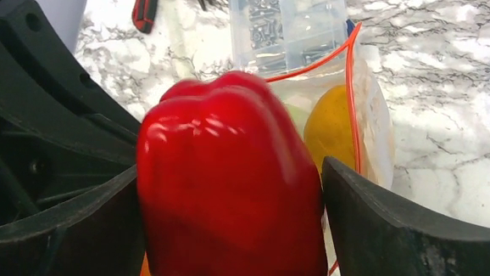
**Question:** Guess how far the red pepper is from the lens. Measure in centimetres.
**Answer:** 10.6

